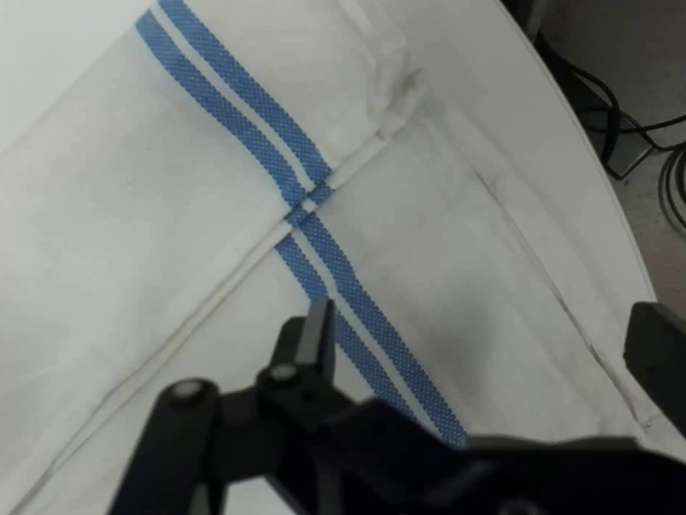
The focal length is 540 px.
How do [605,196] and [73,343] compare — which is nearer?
[605,196]

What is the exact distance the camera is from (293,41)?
241 mm

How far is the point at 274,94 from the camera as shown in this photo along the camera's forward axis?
0.245 meters

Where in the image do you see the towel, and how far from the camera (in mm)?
[93, 179], 263 mm

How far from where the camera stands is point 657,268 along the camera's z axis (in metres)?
0.915

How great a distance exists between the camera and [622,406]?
0.218 meters

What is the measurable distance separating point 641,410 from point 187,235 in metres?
0.214

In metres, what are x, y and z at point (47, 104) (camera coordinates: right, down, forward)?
(-0.140, -0.073, 0.266)

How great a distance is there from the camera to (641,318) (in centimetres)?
14.8

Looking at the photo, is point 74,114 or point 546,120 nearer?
point 546,120

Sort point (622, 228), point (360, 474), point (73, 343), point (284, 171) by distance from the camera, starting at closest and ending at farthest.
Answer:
point (360, 474) < point (622, 228) < point (284, 171) < point (73, 343)

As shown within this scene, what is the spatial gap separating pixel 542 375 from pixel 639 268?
0.198 ft

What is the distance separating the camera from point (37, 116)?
26.8cm

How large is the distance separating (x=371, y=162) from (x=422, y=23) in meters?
0.063

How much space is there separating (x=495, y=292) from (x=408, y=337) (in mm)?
43

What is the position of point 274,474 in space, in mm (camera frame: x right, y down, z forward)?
(-15, 47, 117)

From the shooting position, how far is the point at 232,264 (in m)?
0.251

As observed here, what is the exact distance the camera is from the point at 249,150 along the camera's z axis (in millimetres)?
248
